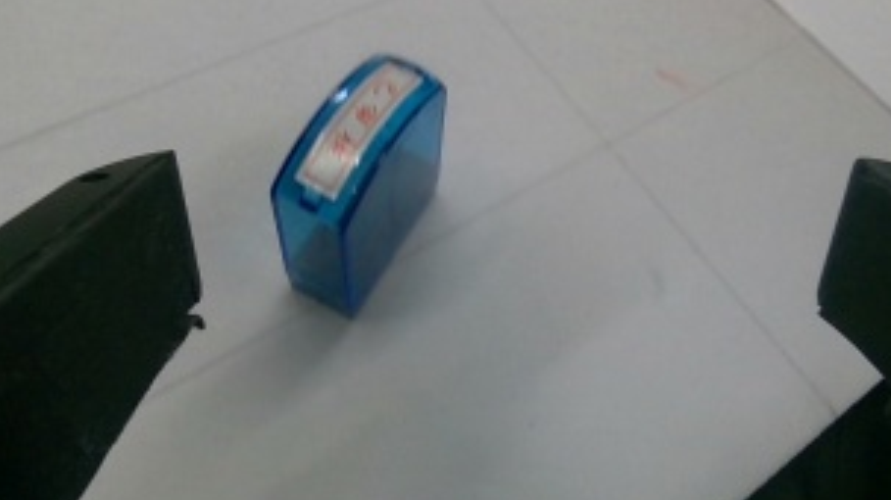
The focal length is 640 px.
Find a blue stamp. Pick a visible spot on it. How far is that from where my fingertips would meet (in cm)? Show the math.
Where the fingertips would meet: pixel (492, 207), depth: about 10.8 cm
Blue stamp: pixel (357, 186), depth: about 13.4 cm
Ahead = object depth - fingertip depth = 13.4 - 10.8 = 2.6 cm
Right of the fingertips: about -2.7 cm
Down from the fingertips: about -0.6 cm
Distance = sqrt(ahead^2 + right^2 + down^2) = sqrt(2.6^2 + (-2.7)^2 + (-0.6)^2) = 3.8 cm
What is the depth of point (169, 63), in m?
0.209
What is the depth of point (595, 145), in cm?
21.4
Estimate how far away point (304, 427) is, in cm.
16.3
